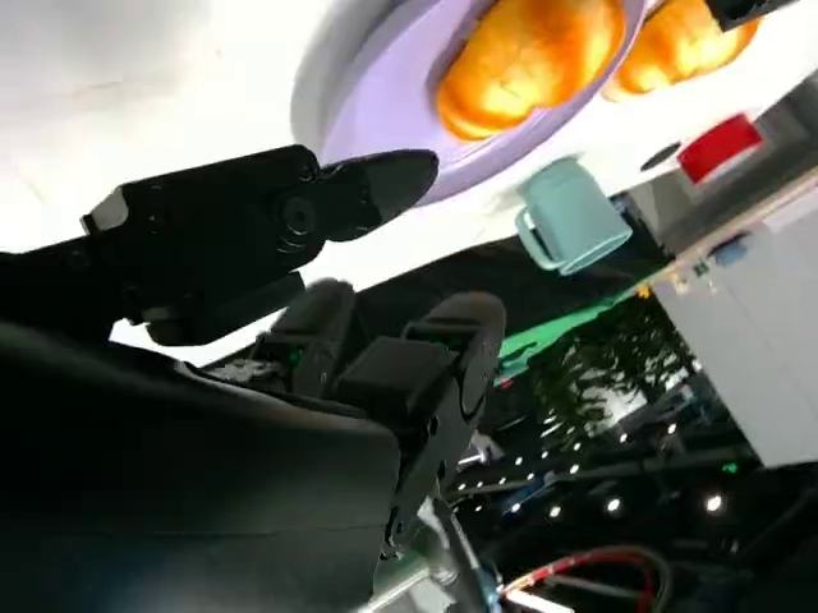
Q: The mug at (574, 215): how wide? No need to be exact. Spell it out.
A: Ninety-two millimetres.
Q: I want to know how far the mug at (574, 215) is from the camera. No need to be exact. Spell it out.
A: Four hundred seventy-seven millimetres.
